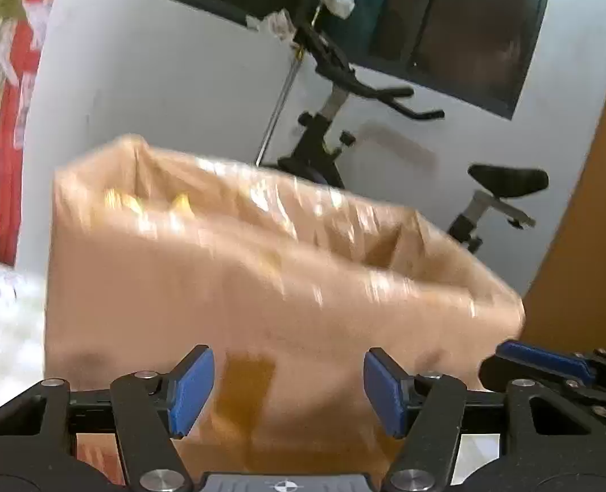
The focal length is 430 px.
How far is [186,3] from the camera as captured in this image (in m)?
1.22

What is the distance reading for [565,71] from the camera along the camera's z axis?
1.14m

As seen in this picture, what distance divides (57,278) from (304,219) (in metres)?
0.25

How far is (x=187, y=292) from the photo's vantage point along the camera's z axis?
200 millimetres

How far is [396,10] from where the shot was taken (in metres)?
1.60

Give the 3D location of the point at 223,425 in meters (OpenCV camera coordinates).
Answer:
(-0.046, 0.106, 0.234)

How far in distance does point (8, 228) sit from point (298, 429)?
73.8cm

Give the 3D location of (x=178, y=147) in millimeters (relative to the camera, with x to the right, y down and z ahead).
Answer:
(-423, -338, 1390)

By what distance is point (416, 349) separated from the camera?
23.4 centimetres

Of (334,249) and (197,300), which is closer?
(197,300)

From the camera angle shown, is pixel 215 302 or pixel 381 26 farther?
pixel 381 26

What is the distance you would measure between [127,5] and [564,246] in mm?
1243

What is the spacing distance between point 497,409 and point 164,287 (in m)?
0.16

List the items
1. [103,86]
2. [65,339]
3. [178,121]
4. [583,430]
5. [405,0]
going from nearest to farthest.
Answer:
[583,430] < [65,339] < [103,86] < [178,121] < [405,0]

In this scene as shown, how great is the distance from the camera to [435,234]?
383mm

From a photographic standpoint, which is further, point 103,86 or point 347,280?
point 103,86

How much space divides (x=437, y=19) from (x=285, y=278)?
166.3 centimetres

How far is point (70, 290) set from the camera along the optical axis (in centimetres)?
19.2

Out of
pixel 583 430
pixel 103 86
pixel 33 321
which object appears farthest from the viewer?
pixel 103 86

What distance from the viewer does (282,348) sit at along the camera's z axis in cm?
22.0

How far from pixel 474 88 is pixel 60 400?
5.262ft

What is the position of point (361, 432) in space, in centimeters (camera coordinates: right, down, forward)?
(3.8, 12.0, 25.5)

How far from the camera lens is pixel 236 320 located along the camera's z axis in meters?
0.21
